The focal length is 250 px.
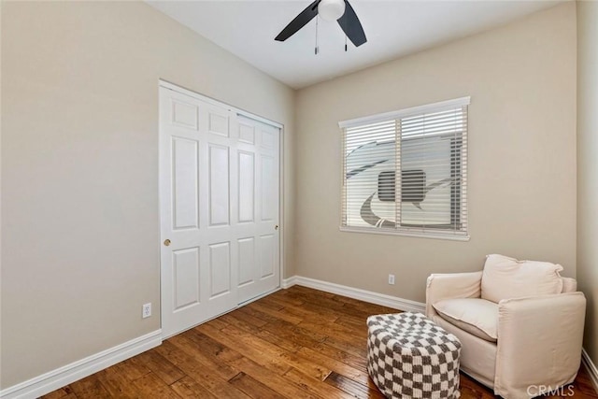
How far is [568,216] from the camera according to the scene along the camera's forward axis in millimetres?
2154

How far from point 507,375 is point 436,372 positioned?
0.48 metres

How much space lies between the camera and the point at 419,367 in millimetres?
1524

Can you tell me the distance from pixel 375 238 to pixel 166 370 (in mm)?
2475

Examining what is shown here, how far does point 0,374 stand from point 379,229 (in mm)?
3317

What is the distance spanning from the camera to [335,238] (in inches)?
137

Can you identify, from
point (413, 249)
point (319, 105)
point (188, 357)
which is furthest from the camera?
point (319, 105)

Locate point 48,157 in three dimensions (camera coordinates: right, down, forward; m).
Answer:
(-1.68, -0.28, 1.68)

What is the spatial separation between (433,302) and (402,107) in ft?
6.99

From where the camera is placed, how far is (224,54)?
9.30 ft

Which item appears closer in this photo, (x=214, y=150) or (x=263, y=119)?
(x=214, y=150)

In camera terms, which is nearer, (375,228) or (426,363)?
(426,363)

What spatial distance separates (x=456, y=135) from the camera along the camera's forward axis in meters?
2.64

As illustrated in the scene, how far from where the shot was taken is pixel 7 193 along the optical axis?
1528 mm

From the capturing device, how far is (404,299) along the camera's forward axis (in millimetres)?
2953

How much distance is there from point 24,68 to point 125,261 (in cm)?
145

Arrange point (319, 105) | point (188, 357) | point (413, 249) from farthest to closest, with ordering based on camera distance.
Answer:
point (319, 105) > point (413, 249) > point (188, 357)

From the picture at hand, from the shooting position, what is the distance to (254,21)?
2.37 metres

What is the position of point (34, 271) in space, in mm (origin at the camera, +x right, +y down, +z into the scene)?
(-1723, 468, 1628)

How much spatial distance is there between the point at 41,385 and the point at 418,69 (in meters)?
4.26

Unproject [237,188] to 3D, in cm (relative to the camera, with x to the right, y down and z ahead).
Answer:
(-75, -14, 306)

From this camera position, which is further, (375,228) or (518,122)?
(375,228)

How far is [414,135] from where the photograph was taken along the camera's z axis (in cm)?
288
